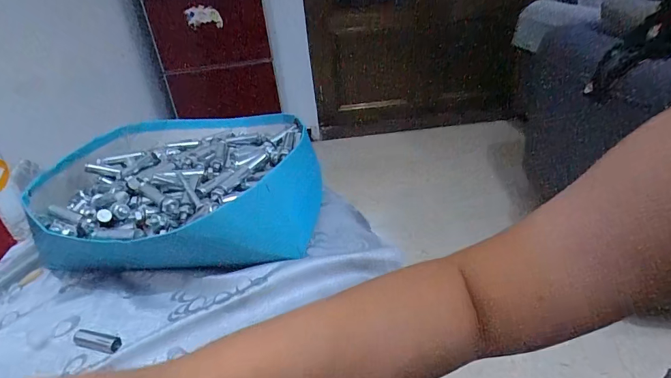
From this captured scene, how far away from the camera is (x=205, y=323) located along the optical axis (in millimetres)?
323

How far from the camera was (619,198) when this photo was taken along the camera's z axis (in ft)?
0.865

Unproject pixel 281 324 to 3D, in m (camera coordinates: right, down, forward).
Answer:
(-0.033, 0.082, 0.235)

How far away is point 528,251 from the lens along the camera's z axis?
29.6 centimetres

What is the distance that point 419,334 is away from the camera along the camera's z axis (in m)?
0.264

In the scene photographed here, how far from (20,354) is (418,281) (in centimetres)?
32.9

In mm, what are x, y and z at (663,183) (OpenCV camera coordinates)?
(213, -3, 254)

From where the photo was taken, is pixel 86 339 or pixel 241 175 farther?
pixel 241 175

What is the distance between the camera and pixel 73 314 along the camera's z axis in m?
0.348

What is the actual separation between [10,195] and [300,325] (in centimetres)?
47.5

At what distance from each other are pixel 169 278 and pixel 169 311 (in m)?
0.041

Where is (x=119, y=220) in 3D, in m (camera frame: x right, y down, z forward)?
(-0.193, 0.028, 0.347)

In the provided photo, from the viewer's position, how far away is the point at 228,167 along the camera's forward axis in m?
0.406

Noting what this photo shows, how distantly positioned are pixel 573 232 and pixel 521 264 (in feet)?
0.140

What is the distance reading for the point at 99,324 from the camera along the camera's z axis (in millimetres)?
335

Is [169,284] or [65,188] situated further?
[65,188]

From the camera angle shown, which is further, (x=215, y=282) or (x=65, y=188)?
(x=65, y=188)

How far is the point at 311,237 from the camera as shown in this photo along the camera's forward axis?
426 millimetres

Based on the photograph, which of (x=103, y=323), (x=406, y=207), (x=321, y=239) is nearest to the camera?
(x=103, y=323)

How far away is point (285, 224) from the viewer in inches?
16.20

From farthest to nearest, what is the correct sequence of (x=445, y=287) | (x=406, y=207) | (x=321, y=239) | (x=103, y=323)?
(x=406, y=207)
(x=321, y=239)
(x=103, y=323)
(x=445, y=287)

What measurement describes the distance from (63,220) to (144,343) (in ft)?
0.445

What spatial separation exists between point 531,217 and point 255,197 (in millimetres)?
243
